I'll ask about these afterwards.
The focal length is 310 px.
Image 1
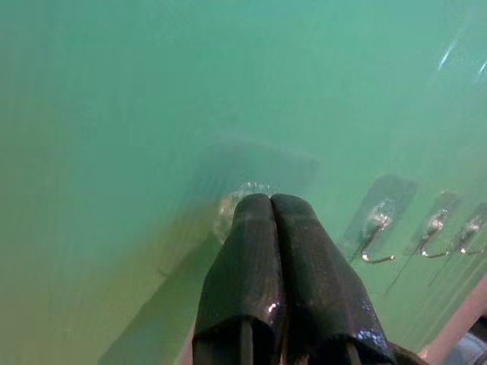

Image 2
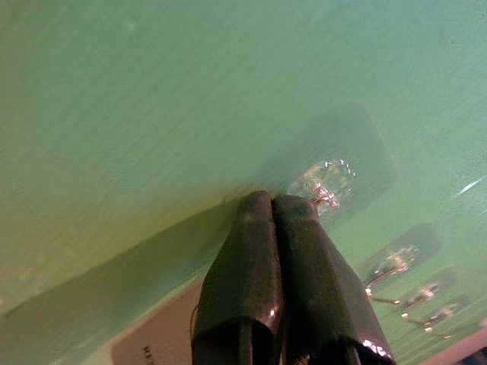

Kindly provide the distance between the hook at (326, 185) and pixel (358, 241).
About 4.5 cm, straight-line.
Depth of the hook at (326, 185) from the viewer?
Approximately 10.5 cm.
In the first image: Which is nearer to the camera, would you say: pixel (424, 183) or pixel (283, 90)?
pixel (283, 90)
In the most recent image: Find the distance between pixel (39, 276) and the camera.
I'd estimate 8.7 cm.
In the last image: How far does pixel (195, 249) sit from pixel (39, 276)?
That's roughly 4.4 cm.
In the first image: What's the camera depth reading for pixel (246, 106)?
About 9.5 cm.
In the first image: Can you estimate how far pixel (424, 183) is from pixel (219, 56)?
Somewhere around 14.2 cm.
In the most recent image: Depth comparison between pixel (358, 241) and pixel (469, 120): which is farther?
Pixel (358, 241), I'd say.
